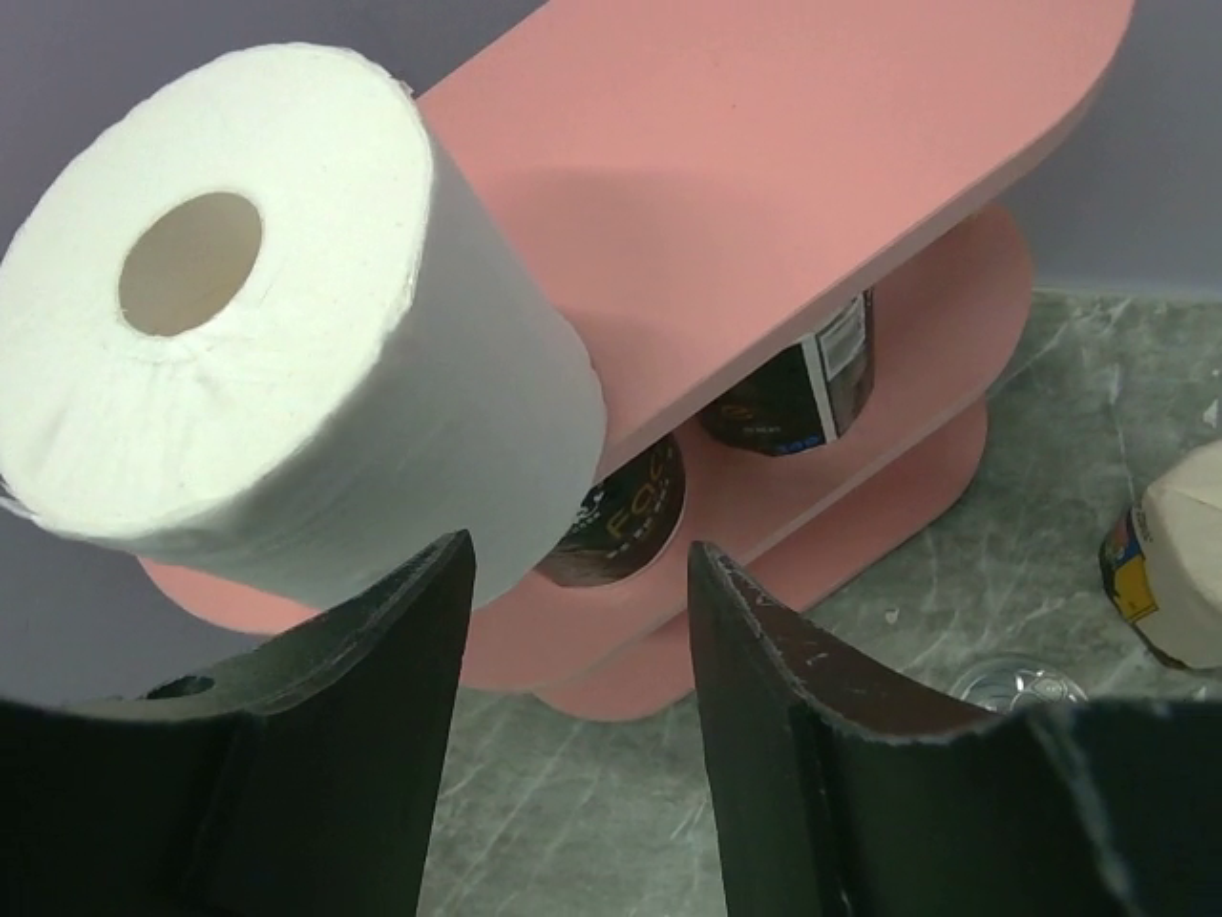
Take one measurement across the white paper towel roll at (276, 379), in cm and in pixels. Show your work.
Actual span ≈ 9.8 cm
Opposite edges: (59, 533), (493, 227)
Span in pixels = √((493 − 59)² + (533 − 227)²) = 531 px
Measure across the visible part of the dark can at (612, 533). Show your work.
Actual span ≈ 8.4 cm
Opposite edges: (560, 586), (682, 464)
Span in pixels = √((682 − 560)² + (586 − 464)²) = 173 px
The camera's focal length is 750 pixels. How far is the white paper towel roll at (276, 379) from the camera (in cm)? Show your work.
Distance from the camera = focal length × actual span ÷ span in pixels = 750 × 9.8 ÷ 531 = 13.8 cm
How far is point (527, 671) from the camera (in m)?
0.373
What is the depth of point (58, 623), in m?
0.350
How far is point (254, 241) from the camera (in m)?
0.150
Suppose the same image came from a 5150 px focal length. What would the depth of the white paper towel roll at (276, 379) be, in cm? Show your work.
Distance from the camera = focal length × actual span ÷ span in pixels = 5150 × 9.8 ÷ 531 = 95.0 cm
